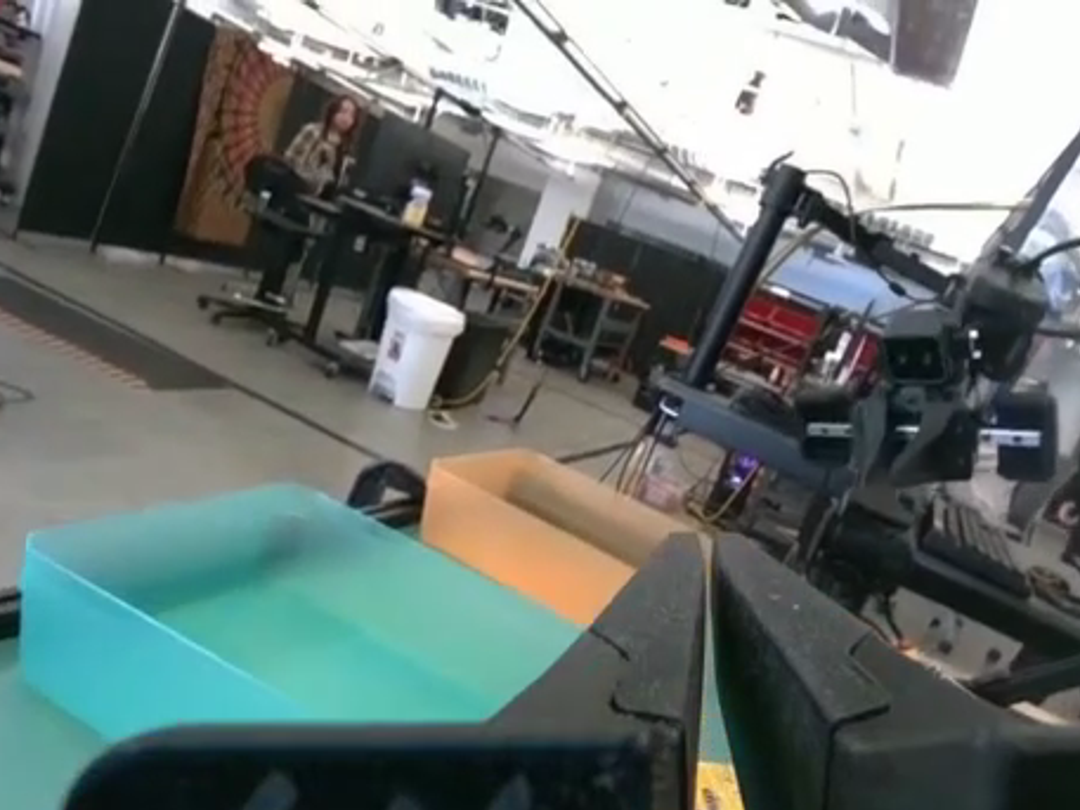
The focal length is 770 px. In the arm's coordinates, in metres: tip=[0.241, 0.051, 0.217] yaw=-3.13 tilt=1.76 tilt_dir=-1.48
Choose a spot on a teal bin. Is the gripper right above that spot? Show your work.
Teal bin: at (230, 601)
Going straight down, the gripper lands: below the picture
Error right in the picture ~ -0.187 m
Error up in the picture ~ 0.325 m
Picture right, in the arm's axes = (cos(yaw), sin(yaw)) = (cos(-3.13), sin(-3.13)) = (-1.000, -0.012)
Picture up, in the arm's axes = (-sin(yaw), cos(yaw)) = (0.012, -1.000)
Move = error right * picture right + error up * picture up = -0.187 * (-1.000, -0.012) + 0.325 * (0.012, -1.000) = (0.191, -0.323) m
Goal = tip + move = (0.241, 0.051) + (0.191, -0.323) = (0.432, -0.272) m
Distance to move = sqrt(0.191**2 + (-0.323)**2) = 0.375 m
Lined up (within 0.02 m)? 0.375 >= 0.02, so no
